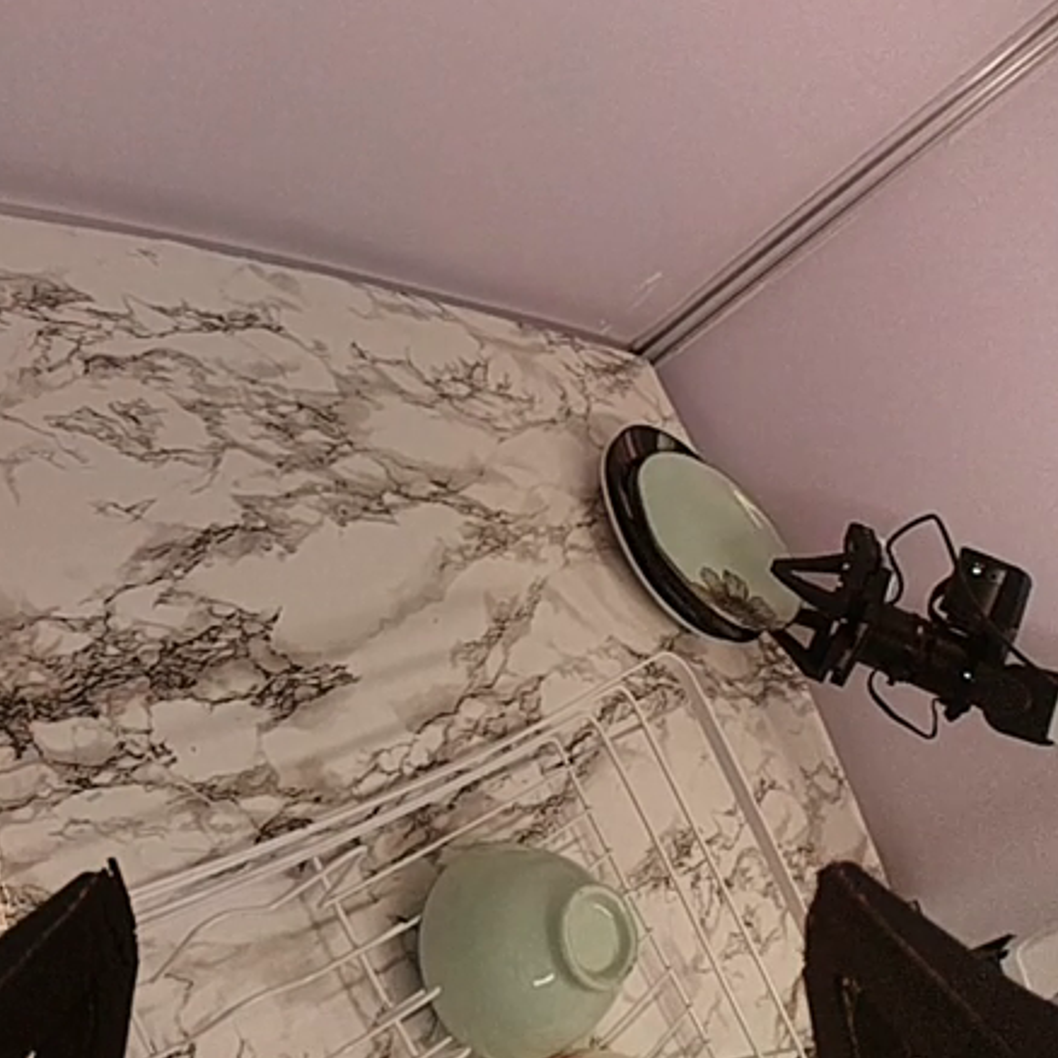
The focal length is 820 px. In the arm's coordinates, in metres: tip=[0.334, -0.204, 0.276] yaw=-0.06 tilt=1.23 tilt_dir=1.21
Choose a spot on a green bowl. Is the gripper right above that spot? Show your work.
Green bowl: pixel (527, 945)
Going straight down, the gripper lands at: (37, 979)
Offset right in the picture ≈ 0.192 m
Offset up in the picture ≈ 0.038 m
Picture right, in the arm's axes = (cos(yaw), sin(yaw)) = (cos(-0.06), sin(-0.06)) = (0.998, -0.060)
Picture up, in the arm's axes = (-sin(yaw), cos(yaw)) = (0.060, 0.998)
Move = offset right × picture right + offset up × picture up = 0.192 × (0.998, -0.060) + 0.038 × (0.060, 0.998) = (0.194, 0.026) m
New position = tip + move = (0.334, -0.204) + (0.194, 0.026) = (0.528, -0.178) m
Length of the move = √(0.194² + 0.026²) = 0.196 m
Lined up (within 0.02 m)? 0.196 ≥ 0.02, so no
